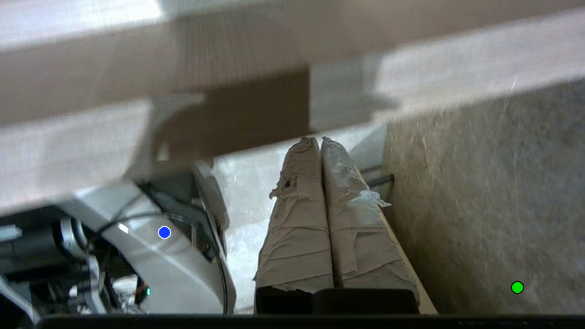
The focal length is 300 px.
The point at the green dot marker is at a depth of 43.1cm.
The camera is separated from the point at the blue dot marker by 46.7cm.
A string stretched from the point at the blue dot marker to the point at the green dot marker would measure 54.4cm.
